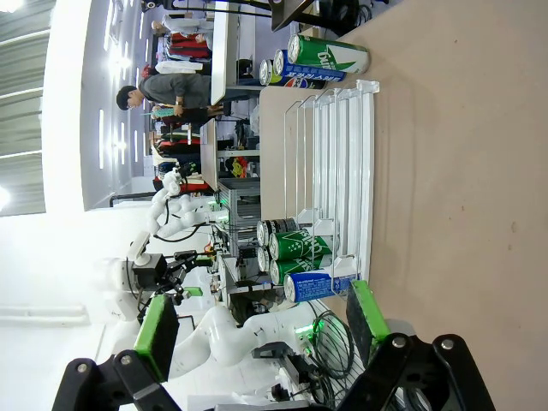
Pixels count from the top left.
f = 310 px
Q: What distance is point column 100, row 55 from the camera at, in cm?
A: Estimated at 349.9cm.
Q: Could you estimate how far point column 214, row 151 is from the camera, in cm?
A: It's 245.5cm away.
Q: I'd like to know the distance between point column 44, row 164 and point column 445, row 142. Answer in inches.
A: Approximately 162.7in.
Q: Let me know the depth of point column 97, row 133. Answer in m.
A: Estimated at 3.806m.
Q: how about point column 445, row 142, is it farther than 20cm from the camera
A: yes
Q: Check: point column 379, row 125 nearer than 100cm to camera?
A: yes
